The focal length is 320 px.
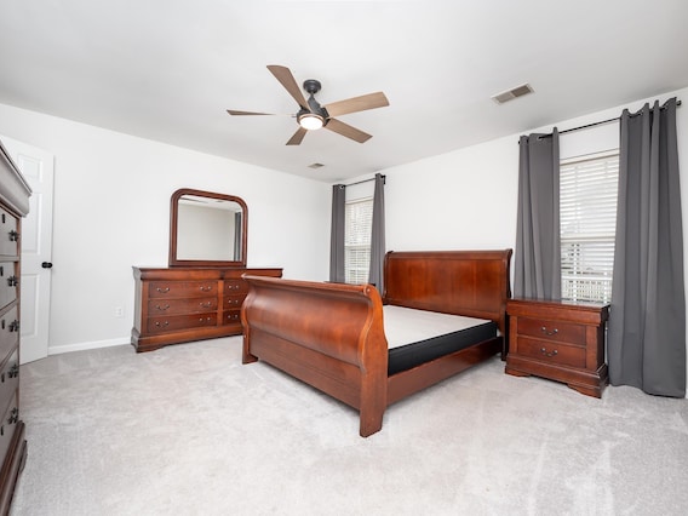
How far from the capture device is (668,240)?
8.78 feet

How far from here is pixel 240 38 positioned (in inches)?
86.1

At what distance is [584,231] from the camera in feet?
10.6

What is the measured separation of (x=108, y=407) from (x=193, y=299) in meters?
1.86

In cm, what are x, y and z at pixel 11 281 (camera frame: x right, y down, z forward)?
(-156, 11, 152)

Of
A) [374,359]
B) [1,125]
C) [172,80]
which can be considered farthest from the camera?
[1,125]

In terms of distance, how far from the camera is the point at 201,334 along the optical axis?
4065mm

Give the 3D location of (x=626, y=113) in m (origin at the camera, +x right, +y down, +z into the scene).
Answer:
(2.51, -1.28, 2.88)

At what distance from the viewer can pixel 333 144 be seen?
13.6 feet

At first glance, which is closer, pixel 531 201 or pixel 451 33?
pixel 451 33

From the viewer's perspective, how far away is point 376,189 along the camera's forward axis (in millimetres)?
5177

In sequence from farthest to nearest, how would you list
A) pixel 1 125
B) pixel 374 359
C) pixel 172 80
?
pixel 1 125 → pixel 172 80 → pixel 374 359

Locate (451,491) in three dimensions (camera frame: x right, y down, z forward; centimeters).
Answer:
(50, 109, 151)

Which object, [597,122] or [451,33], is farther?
[597,122]

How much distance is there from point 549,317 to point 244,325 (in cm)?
285

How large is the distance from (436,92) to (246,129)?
6.93 feet

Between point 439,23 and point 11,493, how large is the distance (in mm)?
3247

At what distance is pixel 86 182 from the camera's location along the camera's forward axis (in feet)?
12.3

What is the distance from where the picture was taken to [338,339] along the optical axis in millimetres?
2148

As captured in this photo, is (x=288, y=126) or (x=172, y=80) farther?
(x=288, y=126)

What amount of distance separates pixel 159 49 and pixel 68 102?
5.26 feet

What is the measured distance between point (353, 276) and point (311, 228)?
1172mm

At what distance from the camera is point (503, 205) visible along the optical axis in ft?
12.5
